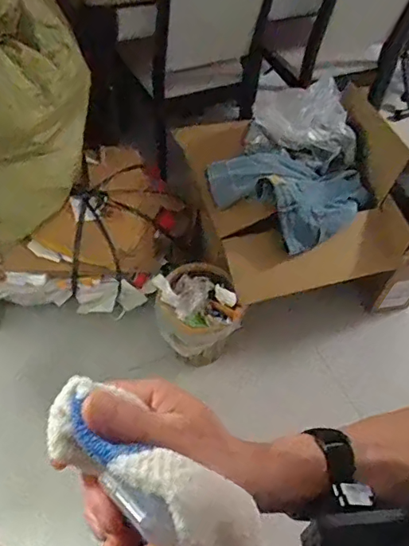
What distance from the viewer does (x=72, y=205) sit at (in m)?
1.578

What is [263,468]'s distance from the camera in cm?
32.2

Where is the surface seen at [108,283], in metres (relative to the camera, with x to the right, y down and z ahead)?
(-0.316, 0.036, 1.637)

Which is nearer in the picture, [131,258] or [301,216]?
[301,216]

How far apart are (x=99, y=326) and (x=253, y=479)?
1.469 metres

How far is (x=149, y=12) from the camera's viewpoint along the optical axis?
60.97 inches

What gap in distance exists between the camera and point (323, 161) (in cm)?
161.4

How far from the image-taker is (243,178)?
151.1cm

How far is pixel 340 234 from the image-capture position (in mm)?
1546

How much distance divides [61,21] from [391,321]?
4.938ft

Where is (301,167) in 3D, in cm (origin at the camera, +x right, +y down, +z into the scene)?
(30.8, -33.2, 157.1)

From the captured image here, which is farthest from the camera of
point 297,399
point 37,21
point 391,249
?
point 297,399

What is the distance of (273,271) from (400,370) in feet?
2.444

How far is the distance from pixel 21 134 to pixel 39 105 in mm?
101

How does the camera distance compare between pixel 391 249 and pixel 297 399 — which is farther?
pixel 297 399

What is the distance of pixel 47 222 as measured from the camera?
5.080 ft

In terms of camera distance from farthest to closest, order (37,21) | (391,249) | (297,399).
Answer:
1. (297,399)
2. (391,249)
3. (37,21)

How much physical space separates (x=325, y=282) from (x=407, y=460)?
1.286 meters

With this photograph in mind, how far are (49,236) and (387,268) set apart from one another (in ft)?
3.583

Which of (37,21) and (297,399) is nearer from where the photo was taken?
(37,21)

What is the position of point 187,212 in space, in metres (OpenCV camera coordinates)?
(-0.061, -0.216, 1.779)

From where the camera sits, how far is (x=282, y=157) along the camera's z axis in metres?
1.547

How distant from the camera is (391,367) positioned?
191.8 cm
